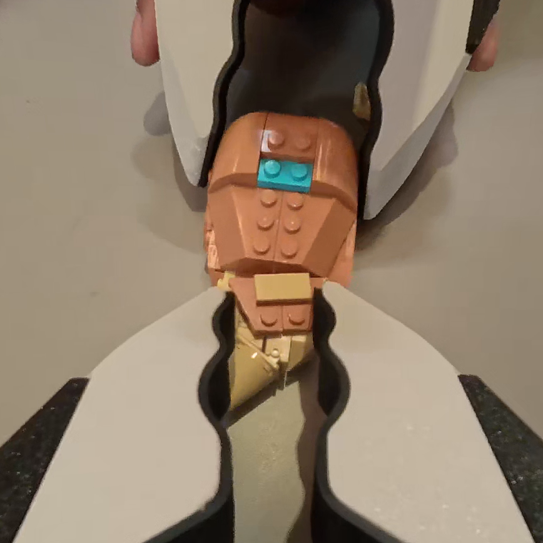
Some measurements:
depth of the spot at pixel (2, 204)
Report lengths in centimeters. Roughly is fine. It's roughly 18 centimeters from the lens.
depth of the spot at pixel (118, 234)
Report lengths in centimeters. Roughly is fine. It's roughly 18 centimeters from the lens.
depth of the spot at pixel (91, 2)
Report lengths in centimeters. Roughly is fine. It's roughly 23 centimeters from the lens.
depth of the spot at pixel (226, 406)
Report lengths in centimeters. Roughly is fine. It's roughly 11 centimeters from the lens.
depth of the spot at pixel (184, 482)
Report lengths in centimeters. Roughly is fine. It's roughly 7 centimeters from the lens.
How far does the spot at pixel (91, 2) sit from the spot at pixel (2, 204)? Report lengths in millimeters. About 103 millimeters, straight-line.
